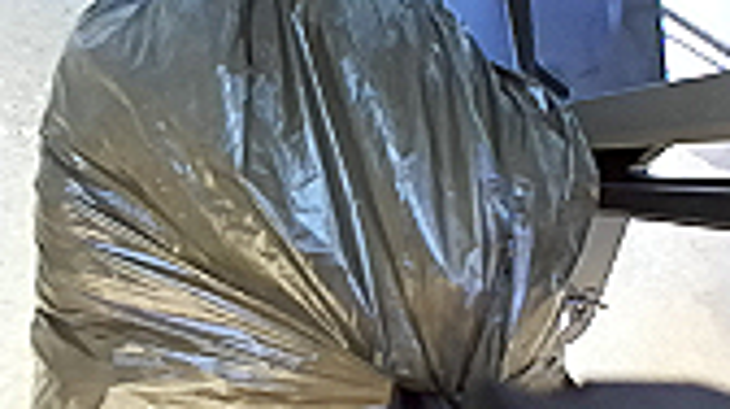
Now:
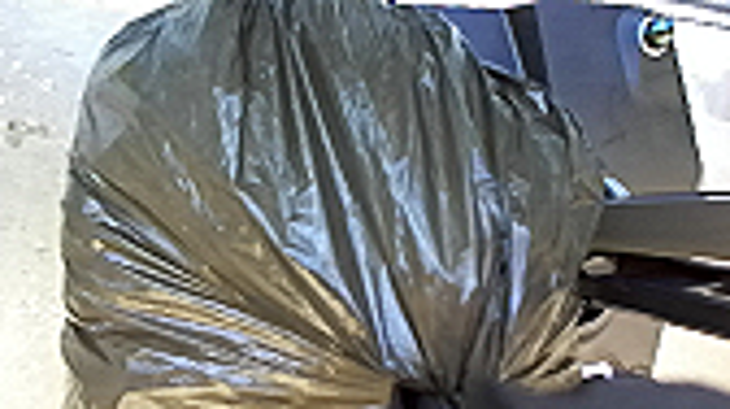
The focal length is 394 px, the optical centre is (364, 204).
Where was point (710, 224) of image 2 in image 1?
[677, 94]
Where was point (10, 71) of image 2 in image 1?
out of view
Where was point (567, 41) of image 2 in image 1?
out of view
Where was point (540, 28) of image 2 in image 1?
out of view
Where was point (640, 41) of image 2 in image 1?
out of view
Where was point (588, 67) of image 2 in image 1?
out of view
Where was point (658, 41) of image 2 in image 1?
out of view
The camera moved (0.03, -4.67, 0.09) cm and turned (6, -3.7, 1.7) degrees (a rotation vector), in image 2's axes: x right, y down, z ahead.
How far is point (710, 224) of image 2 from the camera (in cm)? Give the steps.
In image 1: (677, 94)
Lens distortion: small
Corrected for the turn = (677, 94) rotated by (-6, 3.7, -1.7) degrees = (709, 123)
Disparity in y = 123 - 224 = -101 px
Pixels from centre = 123 - 204 = -81 px
Depth = (focal length × move down - pixels from centre × move ahead) / disparity = (394 × (-4.67) - (-81) × 0.09) / (-101) = (-1839.98 - (-7.29)) / (-101) = -1832.69 / (-101) = 18.1 cm
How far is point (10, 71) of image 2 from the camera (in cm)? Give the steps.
In image 1: out of view, so can't triangulate
Depth by eye ≈ 58.0 cm
